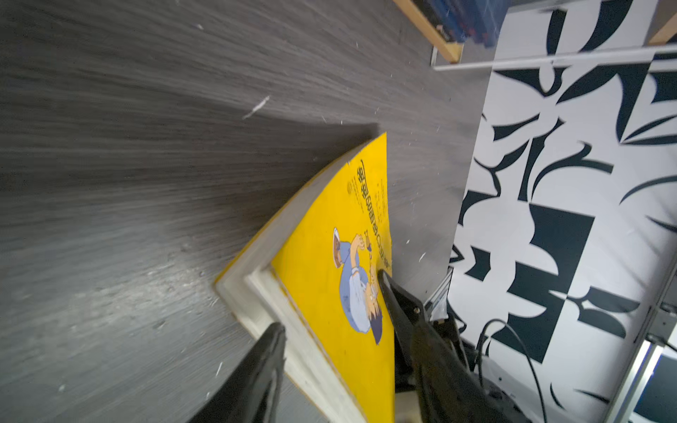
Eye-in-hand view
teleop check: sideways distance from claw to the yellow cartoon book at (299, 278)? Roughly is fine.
left 2 centimetres
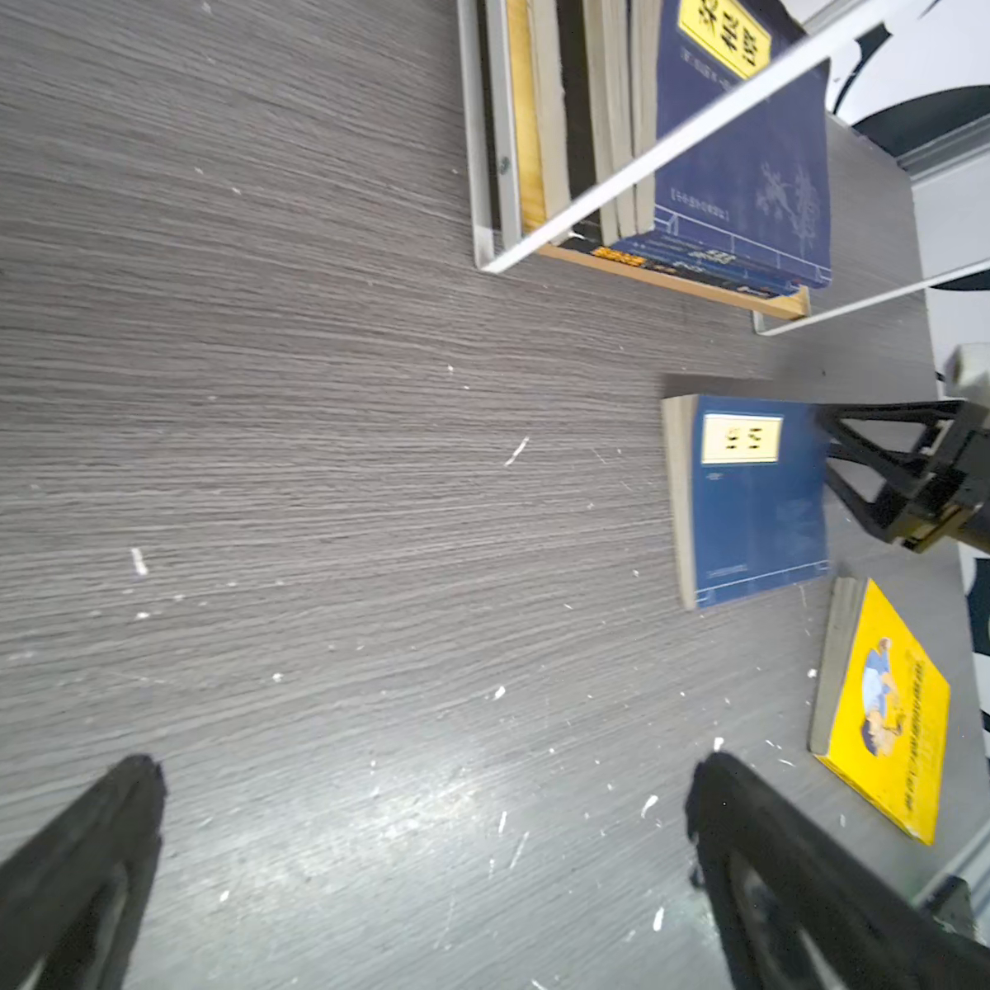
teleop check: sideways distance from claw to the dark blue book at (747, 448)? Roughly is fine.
right 23 centimetres
